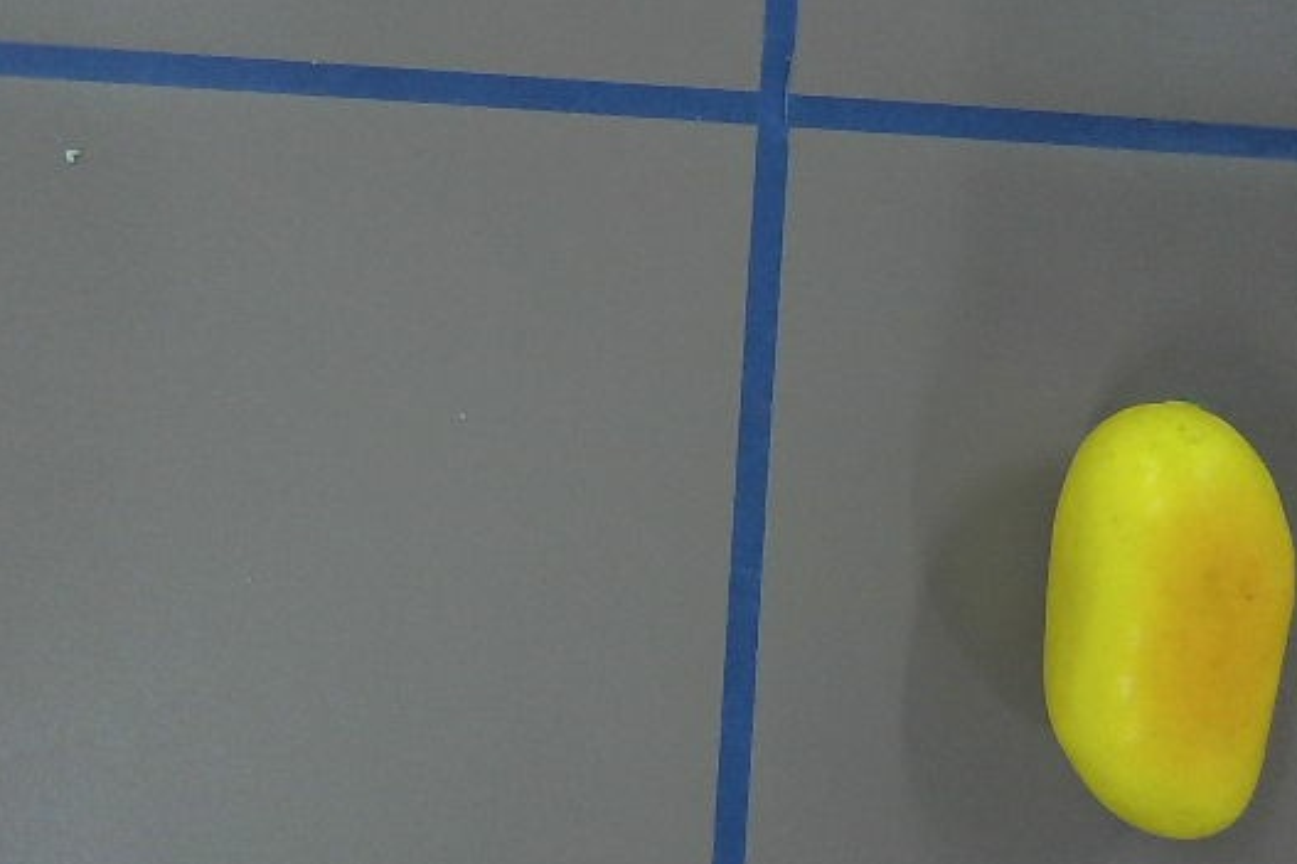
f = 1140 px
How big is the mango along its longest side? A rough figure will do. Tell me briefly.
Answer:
I make the mango about 11 cm.
